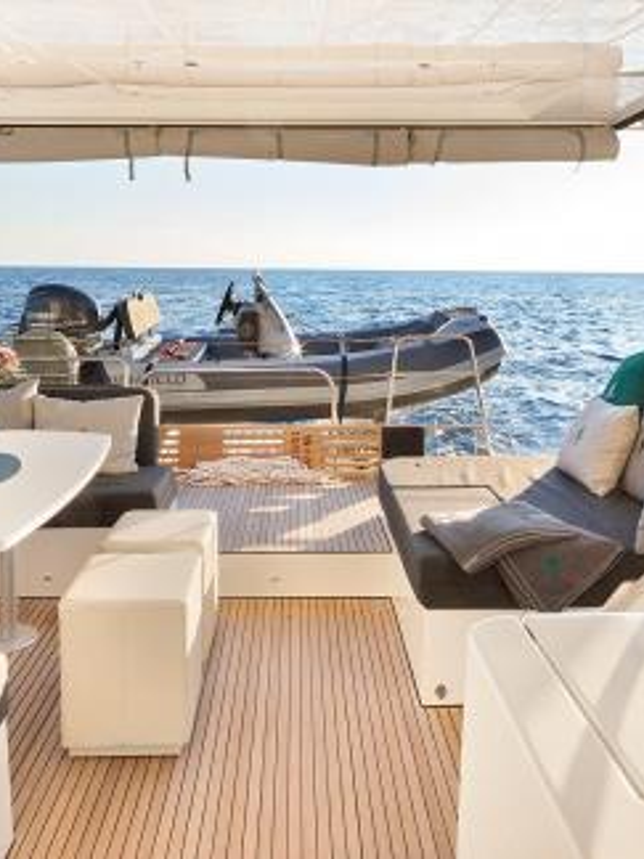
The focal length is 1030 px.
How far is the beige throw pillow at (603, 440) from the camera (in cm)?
358.6
